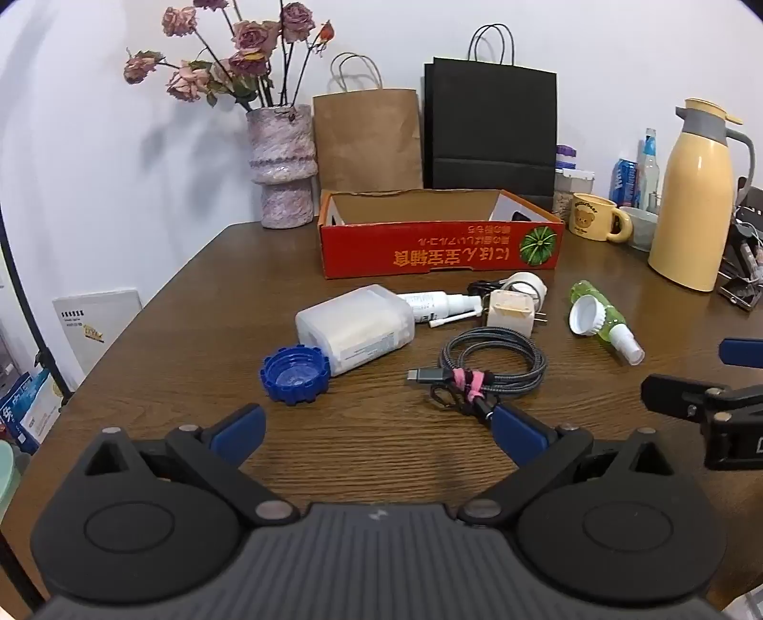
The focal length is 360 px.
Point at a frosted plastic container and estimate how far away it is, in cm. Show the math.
Position in the image: (364, 324)
Edge pixels: (310, 346), (410, 307)
Span in pixels = √((410 - 310)² + (346 - 307)²) = 107 px
True span ≈ 8.9 cm
Depth = focal length × true span / span in pixels = 360 × 8.9 / 107 = 29.9 cm
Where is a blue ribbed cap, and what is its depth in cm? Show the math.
Position in the image: (292, 375)
Edge pixels: (261, 381), (329, 368)
Span in pixels = √((329 - 261)² + (381 - 368)²) = 69 px
True span ≈ 5.2 cm
Depth = focal length × true span / span in pixels = 360 × 5.2 / 69 = 27.1 cm
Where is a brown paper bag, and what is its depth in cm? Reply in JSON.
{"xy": [366, 132], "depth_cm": 62.0}
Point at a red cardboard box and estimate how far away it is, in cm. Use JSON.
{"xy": [411, 231], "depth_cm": 41.8}
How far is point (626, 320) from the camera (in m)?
0.345
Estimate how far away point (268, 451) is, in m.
0.217
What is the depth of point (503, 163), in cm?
60.5
